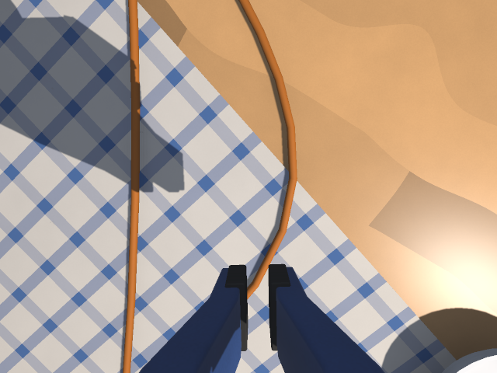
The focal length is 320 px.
What movement along the gripper's own three axes takes its tips to the surface at (190,126)? Give it in centimetres. Just the number. Positive means right and up and forward.
[-4.3, 7.3, 8.7]
Tell me which way, left or right, the TCP should go for the surface at (404,72).
right
Where do I need to move, side to side and up and down, to be pointing at the surface at (446,152)? Give it in centimetres. Just the number. Count right and up as positive.
[12.1, 5.6]
Which way, up or down in the wrist camera picture, should the jaws move so they point straight at the surface at (404,72)?
up
